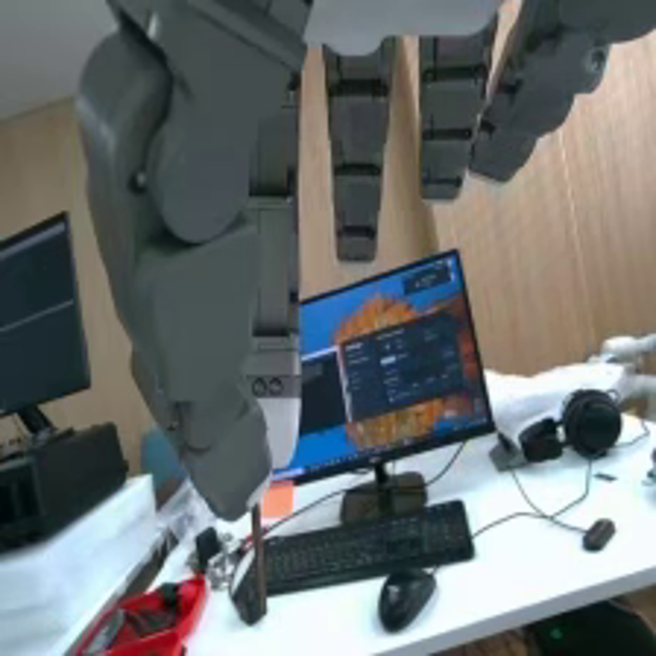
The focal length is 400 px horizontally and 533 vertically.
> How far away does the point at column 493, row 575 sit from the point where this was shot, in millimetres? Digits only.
618
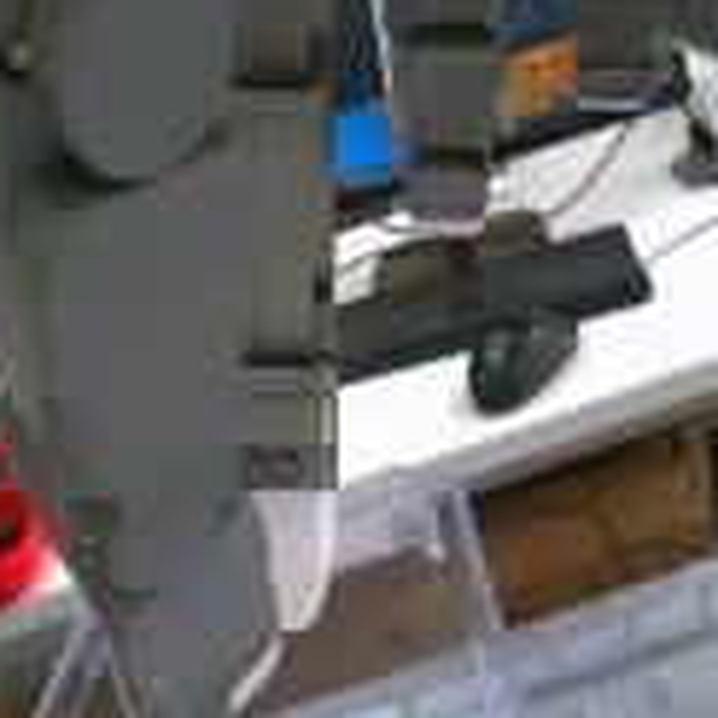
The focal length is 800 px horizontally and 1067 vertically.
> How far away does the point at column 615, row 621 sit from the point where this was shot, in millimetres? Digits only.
255
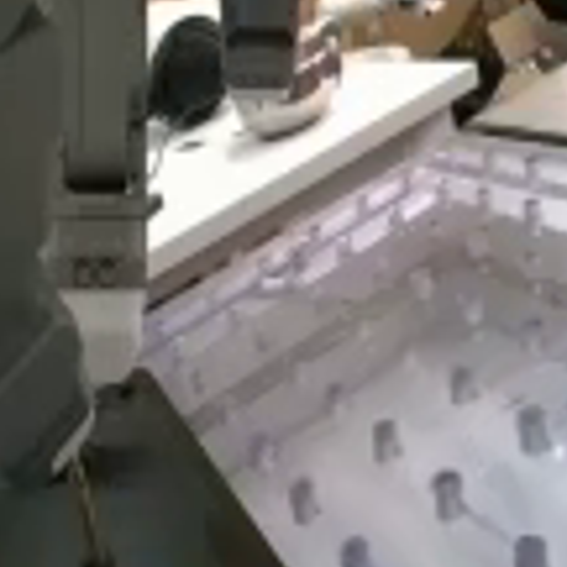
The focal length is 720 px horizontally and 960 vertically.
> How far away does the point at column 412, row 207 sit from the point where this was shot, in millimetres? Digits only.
303
